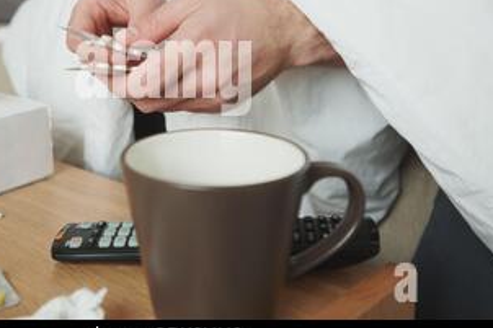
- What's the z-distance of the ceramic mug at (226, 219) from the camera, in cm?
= 52.5
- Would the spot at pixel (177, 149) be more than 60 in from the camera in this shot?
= no
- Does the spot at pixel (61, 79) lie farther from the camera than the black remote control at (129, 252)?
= yes
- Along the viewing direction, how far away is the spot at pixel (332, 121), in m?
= 0.821
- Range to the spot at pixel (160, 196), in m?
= 0.531
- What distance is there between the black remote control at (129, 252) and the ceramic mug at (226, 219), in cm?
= 13.7
